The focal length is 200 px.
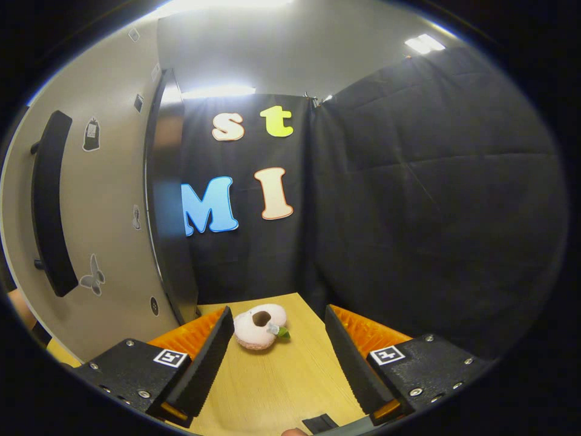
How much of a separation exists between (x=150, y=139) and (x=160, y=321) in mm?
434

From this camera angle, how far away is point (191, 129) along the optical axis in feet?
2.882

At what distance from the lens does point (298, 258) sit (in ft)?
3.316

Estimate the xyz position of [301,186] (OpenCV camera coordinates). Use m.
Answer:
(0.062, -0.191, 1.040)

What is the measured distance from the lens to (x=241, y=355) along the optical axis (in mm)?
409

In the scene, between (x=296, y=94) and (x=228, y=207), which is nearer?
(x=228, y=207)

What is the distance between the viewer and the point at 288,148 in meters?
1.046

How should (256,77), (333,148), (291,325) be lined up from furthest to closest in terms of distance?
1. (256,77)
2. (333,148)
3. (291,325)

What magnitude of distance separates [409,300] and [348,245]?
41.2 cm

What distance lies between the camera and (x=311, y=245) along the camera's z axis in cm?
103.8

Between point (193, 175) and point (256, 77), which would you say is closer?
point (193, 175)

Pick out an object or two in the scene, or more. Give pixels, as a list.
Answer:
- open cabinet door [89,230]
- wooden table [282,388]

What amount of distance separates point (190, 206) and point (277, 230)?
0.460 metres

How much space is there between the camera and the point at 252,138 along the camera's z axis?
0.988 meters

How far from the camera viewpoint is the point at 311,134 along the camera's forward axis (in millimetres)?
1106

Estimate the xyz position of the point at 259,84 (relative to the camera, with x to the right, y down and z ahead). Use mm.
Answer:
(-381, -2114, 2076)

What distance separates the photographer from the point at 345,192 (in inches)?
35.94

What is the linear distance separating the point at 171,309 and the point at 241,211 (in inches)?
25.53
